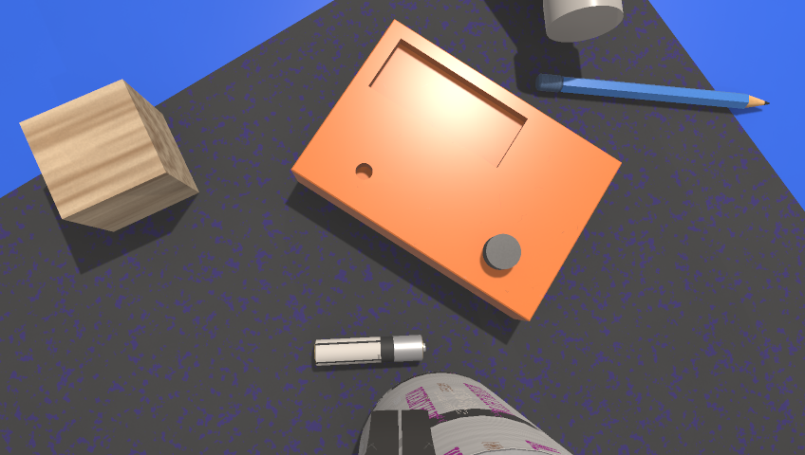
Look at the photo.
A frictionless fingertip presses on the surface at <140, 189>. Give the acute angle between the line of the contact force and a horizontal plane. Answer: 1 deg
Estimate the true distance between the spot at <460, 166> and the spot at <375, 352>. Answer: 3 inches
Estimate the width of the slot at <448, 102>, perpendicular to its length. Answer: 1 inch
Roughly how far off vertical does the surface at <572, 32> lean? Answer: 0 deg
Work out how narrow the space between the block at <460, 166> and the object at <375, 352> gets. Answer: 1 inch
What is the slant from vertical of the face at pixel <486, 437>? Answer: 0 deg
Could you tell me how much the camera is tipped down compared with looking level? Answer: 82 deg
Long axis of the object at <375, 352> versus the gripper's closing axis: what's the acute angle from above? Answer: 1 deg
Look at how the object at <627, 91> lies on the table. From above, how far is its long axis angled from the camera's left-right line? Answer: 4 deg
